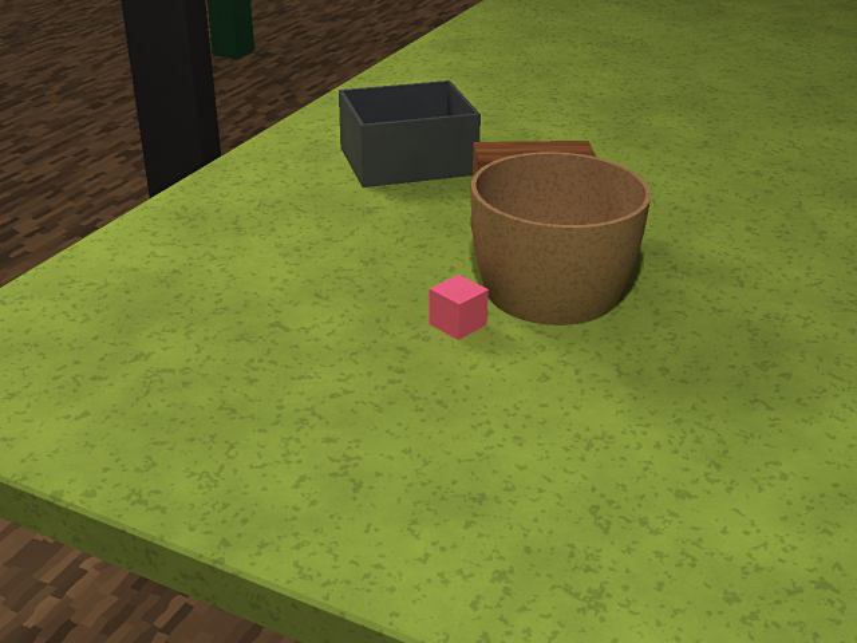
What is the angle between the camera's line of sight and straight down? approximately 58 deg
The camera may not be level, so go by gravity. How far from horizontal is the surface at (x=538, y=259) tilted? approximately 85 deg
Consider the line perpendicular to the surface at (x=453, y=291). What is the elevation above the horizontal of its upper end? approximately 89 deg
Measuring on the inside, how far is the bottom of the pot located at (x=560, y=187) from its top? approximately 6 cm
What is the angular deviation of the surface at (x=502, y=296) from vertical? approximately 16 deg
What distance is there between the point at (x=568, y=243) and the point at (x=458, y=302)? approximately 7 cm
